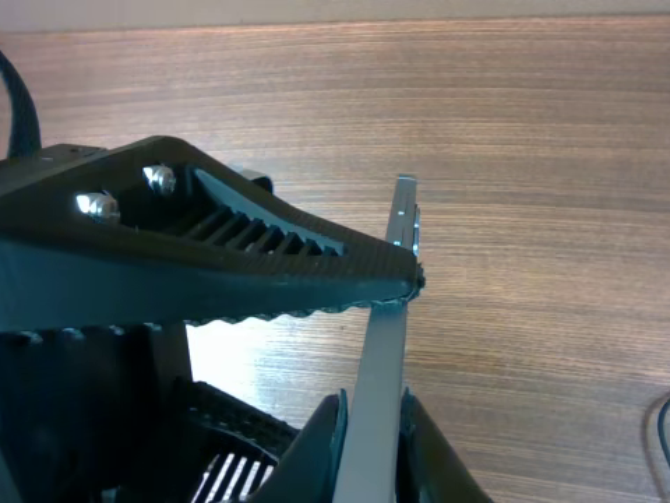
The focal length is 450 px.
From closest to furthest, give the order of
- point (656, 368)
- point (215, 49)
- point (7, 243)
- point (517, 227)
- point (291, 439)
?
point (7, 243) → point (291, 439) → point (656, 368) → point (517, 227) → point (215, 49)

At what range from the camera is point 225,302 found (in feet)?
0.292

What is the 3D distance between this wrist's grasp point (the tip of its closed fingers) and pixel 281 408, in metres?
0.326

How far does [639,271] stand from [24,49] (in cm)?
78.4

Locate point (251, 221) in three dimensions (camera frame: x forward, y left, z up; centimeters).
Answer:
(11.2, 2.0, 0.7)

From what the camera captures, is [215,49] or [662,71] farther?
[215,49]

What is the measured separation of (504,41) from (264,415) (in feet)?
1.590

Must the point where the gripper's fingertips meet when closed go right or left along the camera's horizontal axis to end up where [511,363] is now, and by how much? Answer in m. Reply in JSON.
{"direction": "right", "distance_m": 0.141}

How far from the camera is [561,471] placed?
1.102ft

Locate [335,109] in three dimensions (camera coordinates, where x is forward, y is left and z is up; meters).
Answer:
(0.498, -0.002, 0.155)

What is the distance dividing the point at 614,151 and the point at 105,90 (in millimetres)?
585

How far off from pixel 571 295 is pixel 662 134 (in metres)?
0.190

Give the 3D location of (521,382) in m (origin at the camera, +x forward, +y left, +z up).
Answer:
(0.364, -0.155, -0.109)

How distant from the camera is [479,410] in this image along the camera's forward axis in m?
0.364

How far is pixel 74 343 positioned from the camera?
0.115 metres

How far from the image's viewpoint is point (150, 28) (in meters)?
0.601

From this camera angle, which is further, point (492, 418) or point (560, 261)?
point (560, 261)

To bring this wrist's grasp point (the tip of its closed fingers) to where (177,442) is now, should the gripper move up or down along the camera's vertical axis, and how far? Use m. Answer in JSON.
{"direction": "down", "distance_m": 0.026}

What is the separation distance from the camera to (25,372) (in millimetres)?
101

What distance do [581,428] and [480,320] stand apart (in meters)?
0.114

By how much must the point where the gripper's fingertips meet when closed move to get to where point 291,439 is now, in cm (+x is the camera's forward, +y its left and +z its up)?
(5.3, 2.2, -2.6)

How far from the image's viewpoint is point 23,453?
10.3 cm

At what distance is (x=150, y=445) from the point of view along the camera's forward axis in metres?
0.148

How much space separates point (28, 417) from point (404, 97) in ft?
1.494

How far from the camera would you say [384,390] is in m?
0.078

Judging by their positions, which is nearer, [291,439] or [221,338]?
[291,439]

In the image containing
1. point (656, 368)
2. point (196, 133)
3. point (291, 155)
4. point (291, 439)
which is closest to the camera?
point (291, 439)
